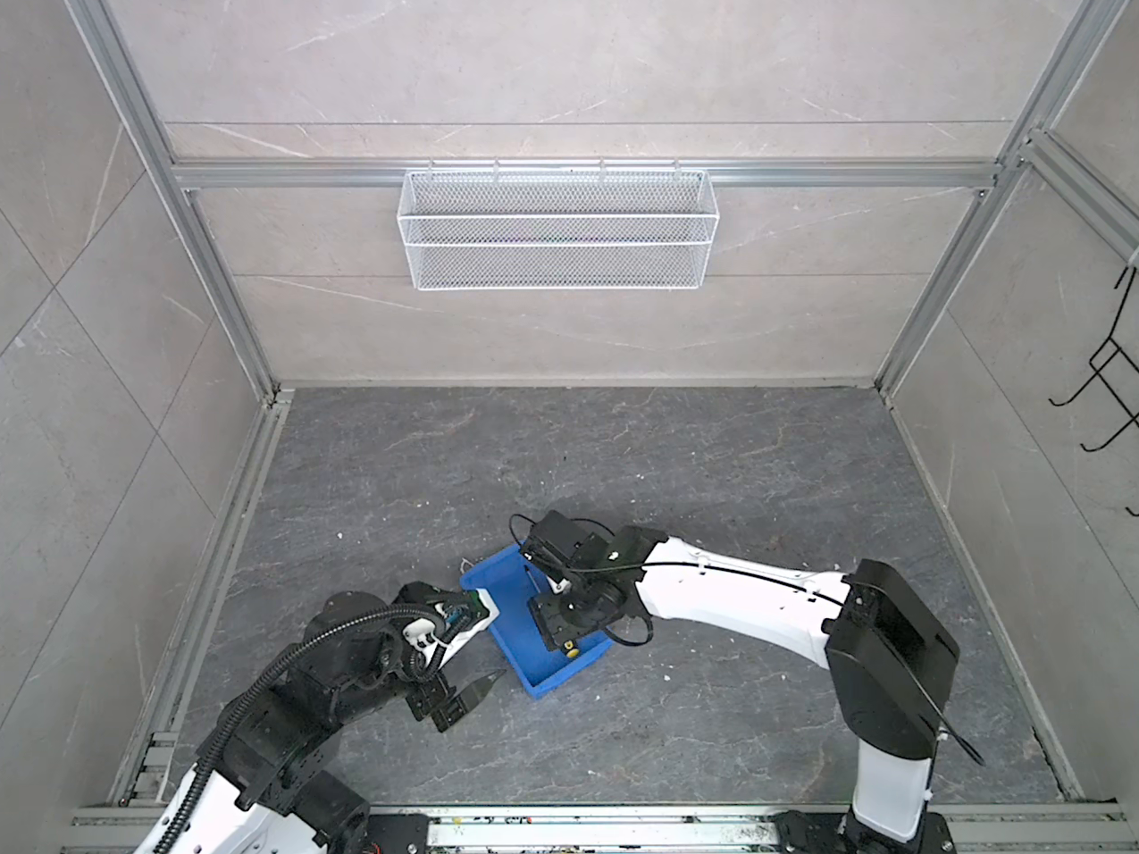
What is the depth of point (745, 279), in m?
1.099
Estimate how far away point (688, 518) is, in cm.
104.9
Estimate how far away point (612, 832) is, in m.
0.775
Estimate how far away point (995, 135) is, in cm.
91.4
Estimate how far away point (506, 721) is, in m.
0.847
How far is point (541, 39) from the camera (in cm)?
81.8
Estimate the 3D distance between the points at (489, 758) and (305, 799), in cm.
23.8
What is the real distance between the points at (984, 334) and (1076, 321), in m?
0.179
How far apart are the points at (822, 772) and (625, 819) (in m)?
0.253
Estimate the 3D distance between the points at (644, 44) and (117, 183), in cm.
69.9
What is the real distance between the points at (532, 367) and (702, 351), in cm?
32.0
